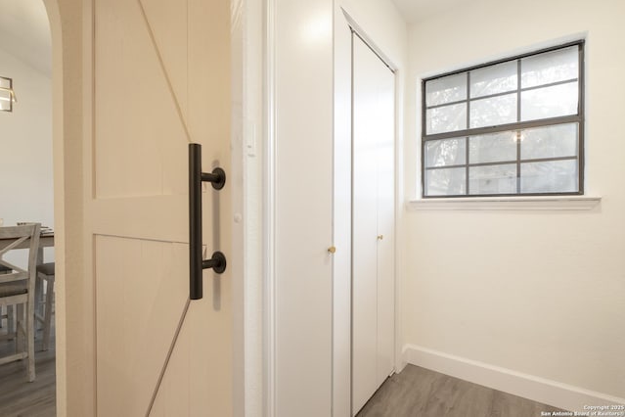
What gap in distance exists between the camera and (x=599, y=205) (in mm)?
1663

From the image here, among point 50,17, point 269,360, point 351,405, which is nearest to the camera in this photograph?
point 269,360

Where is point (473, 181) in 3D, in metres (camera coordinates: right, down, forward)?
(1.20, -0.20, 2.14)

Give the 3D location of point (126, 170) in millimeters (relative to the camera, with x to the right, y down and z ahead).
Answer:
(-598, -121, 926)

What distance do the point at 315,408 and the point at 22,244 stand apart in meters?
2.57

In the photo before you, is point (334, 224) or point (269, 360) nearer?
point (269, 360)

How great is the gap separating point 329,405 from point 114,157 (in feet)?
4.32

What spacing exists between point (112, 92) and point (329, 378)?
4.58ft

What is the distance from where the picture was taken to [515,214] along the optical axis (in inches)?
74.6

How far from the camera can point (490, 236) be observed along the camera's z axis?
6.49 feet

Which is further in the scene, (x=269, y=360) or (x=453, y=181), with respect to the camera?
(x=453, y=181)

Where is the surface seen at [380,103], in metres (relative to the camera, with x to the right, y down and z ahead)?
(0.44, -0.68, 1.86)

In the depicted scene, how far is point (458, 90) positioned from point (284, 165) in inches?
73.4

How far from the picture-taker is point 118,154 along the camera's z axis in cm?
96

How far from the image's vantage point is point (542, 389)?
1.78 meters

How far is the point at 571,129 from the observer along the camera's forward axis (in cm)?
181

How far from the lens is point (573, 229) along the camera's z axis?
5.67 feet

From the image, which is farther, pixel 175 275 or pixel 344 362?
pixel 344 362

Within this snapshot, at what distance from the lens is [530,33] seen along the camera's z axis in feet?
6.09

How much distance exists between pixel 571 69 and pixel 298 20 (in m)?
1.87

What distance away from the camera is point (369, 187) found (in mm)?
1715

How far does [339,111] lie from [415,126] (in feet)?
3.66

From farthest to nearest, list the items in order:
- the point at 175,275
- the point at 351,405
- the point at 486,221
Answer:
the point at 486,221, the point at 351,405, the point at 175,275
